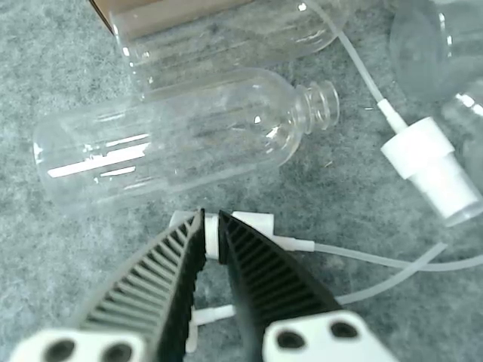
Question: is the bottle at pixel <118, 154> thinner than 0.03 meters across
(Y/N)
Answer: N

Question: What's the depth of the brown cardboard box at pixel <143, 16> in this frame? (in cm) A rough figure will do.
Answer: The depth is 16 centimeters.

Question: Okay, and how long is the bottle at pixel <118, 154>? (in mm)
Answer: Looks like 135 millimeters.

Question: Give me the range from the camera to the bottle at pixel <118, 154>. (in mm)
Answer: Its depth is about 151 millimeters.

